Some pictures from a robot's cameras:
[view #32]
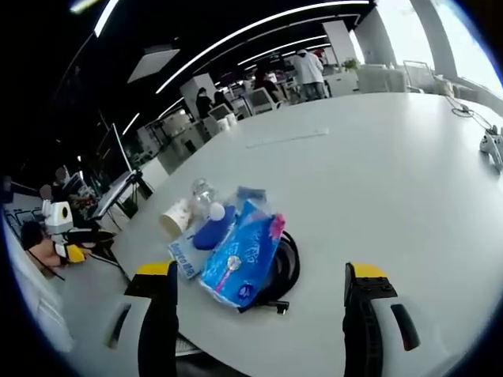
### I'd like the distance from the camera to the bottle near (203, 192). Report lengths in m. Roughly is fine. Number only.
0.34

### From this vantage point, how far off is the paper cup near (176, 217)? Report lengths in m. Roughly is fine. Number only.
0.31

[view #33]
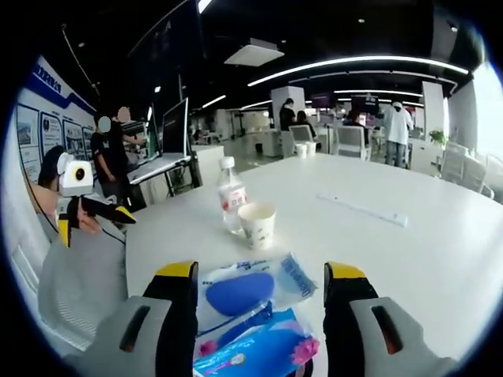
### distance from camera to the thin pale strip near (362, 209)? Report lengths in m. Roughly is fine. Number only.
0.39

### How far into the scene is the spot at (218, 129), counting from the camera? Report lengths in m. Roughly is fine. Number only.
5.00

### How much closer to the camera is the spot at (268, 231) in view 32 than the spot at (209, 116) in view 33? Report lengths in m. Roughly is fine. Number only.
4.65

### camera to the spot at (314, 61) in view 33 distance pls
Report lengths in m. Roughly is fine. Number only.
3.06

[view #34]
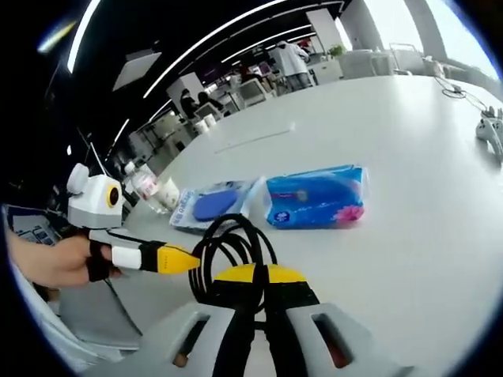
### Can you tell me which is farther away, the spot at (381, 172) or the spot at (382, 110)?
spot at (382, 110)

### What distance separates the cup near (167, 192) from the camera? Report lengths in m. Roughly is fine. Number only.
0.36

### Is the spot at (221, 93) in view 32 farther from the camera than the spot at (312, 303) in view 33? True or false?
True

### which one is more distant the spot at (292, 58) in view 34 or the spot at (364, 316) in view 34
spot at (292, 58) in view 34

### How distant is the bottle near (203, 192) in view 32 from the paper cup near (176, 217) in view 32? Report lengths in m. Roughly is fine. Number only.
0.08

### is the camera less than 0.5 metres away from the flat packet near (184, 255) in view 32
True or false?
True

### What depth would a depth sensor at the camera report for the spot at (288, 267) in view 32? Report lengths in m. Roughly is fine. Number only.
0.19

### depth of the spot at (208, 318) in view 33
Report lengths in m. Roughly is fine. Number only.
0.18

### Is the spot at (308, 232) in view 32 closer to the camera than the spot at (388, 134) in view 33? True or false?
True

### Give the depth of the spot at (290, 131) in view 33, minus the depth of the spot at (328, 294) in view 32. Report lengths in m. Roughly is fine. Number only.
2.79

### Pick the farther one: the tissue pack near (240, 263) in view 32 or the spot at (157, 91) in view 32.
spot at (157, 91) in view 32

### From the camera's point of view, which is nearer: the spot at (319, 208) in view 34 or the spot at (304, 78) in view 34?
spot at (319, 208) in view 34

